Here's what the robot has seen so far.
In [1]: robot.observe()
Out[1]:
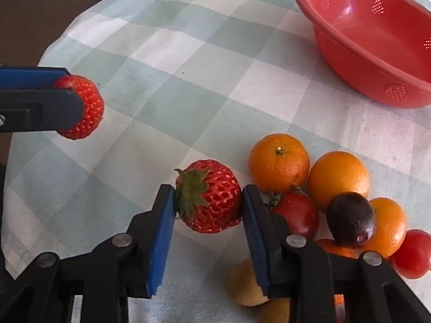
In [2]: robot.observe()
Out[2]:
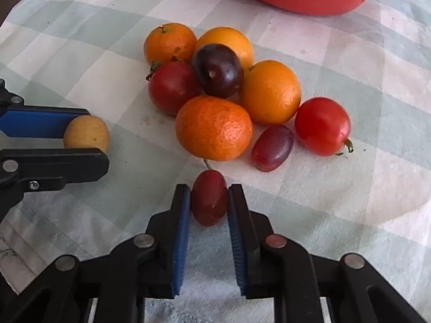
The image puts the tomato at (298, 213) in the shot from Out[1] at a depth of 0.127 metres.
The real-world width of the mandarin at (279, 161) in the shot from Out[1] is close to 0.037 metres.
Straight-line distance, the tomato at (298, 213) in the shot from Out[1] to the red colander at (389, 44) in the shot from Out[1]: 0.240 metres.
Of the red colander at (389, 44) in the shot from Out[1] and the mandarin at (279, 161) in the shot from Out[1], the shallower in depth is the mandarin.
